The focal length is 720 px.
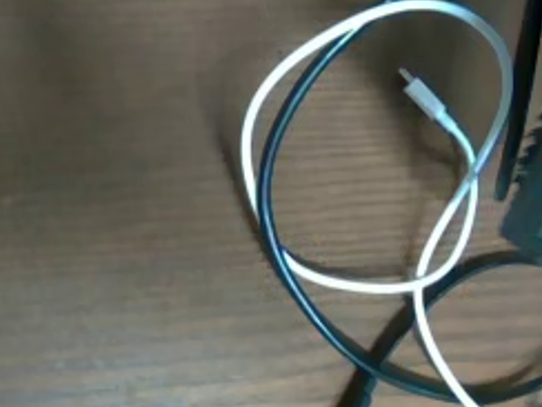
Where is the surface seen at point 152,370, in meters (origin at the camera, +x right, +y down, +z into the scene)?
(-0.041, 0.057, 0.240)

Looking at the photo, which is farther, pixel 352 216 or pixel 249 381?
pixel 352 216

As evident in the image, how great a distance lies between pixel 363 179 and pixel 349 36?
0.184 ft

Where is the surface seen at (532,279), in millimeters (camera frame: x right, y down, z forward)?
(104, 31, 300)

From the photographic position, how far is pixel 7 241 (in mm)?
233

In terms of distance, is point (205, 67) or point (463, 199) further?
point (463, 199)

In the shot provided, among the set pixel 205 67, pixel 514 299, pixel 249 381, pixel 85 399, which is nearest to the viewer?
pixel 85 399

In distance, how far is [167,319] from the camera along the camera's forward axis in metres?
0.246

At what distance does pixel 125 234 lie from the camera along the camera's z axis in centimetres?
24.7

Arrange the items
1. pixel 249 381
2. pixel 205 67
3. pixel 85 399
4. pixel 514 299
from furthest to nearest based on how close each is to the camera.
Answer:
pixel 514 299
pixel 205 67
pixel 249 381
pixel 85 399

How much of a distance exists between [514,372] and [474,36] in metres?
0.138

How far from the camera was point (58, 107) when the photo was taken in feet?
0.818

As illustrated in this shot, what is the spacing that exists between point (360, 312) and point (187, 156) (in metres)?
0.086

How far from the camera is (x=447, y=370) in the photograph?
27.3 centimetres

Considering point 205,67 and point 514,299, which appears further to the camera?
point 514,299

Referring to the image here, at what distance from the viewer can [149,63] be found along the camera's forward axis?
26.5 centimetres

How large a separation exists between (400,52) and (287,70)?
0.052 meters

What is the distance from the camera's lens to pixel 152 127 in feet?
0.851

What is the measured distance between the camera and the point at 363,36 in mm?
298

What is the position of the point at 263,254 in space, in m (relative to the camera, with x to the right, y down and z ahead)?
(-0.003, 0.019, 0.263)

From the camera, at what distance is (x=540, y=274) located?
0.990ft

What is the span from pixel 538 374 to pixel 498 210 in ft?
0.220

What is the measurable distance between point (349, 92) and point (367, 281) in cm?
7.4
